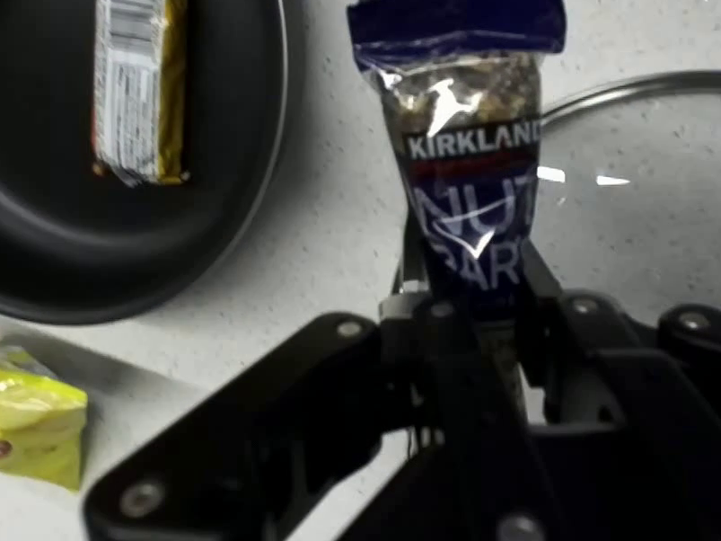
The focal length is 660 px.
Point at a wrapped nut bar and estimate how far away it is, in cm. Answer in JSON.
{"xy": [464, 137], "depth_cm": 13.3}
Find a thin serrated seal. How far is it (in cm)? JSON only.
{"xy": [456, 19], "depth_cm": 12.9}
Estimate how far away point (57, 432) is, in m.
0.386
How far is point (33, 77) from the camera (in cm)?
36.2
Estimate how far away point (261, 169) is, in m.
0.284
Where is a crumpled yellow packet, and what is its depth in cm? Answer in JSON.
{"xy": [10, 415], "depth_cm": 35.6}
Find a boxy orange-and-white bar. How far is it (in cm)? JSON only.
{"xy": [132, 73], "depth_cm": 31.2}
